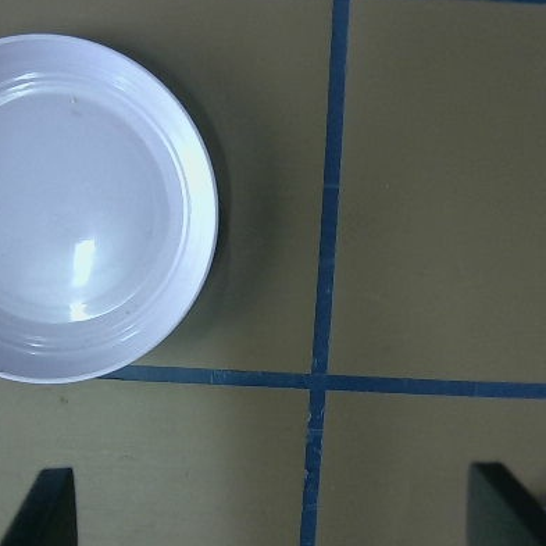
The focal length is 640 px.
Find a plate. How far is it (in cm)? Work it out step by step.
Location: (47, 206)
Edges: (45, 35), (45, 382)
Size in the image = 382 - 35 = 347 px
True size ≈ 20.1 cm
Depth = focal length * true size / size in the image = 640 * 20.1 / 347 = 37.1 cm
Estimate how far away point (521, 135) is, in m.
0.39
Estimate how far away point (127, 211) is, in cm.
39.3
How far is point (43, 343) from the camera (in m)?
0.39
